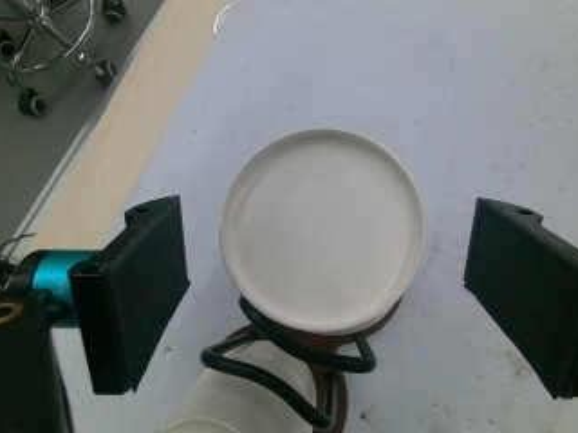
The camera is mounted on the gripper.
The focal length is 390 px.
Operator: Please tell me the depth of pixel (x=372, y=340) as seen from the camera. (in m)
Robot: ~0.289 m
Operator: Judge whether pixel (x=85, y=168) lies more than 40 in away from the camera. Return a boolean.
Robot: false
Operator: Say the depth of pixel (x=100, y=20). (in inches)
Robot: ~44.4 in
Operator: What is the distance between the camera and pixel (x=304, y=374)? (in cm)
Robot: ~25.5 cm
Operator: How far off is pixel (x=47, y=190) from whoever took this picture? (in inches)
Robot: ~42.0 in
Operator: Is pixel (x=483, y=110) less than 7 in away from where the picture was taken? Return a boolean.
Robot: false
